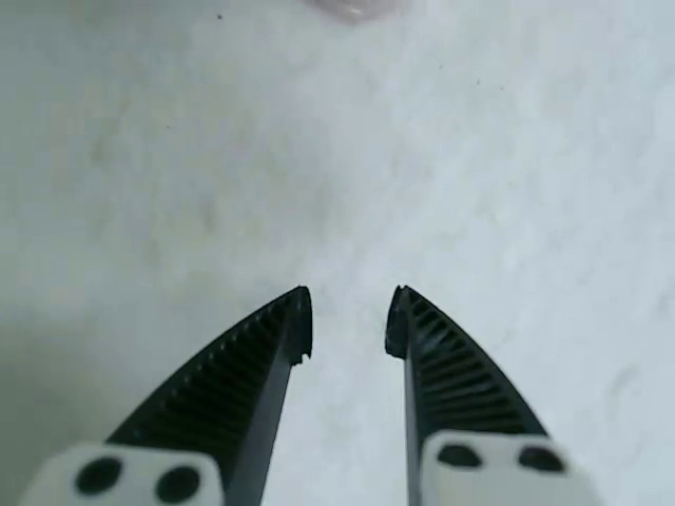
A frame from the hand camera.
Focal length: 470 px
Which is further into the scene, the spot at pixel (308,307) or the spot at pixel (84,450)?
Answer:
spot at pixel (308,307)
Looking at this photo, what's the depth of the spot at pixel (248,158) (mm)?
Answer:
145
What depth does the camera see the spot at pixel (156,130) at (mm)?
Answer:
138
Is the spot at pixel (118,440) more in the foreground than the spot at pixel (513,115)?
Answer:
yes
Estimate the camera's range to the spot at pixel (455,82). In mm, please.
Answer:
159
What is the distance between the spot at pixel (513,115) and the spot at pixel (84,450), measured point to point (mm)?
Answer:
155
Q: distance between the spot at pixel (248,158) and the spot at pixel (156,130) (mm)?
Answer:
27
